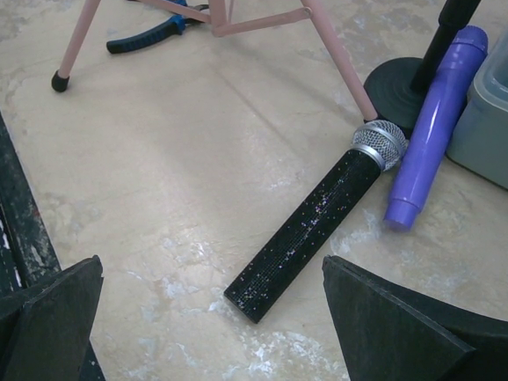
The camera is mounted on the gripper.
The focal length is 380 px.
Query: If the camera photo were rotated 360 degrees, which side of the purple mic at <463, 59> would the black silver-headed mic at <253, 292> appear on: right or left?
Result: Left.
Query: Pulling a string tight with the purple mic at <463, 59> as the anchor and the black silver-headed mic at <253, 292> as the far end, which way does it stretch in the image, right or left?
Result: Left.
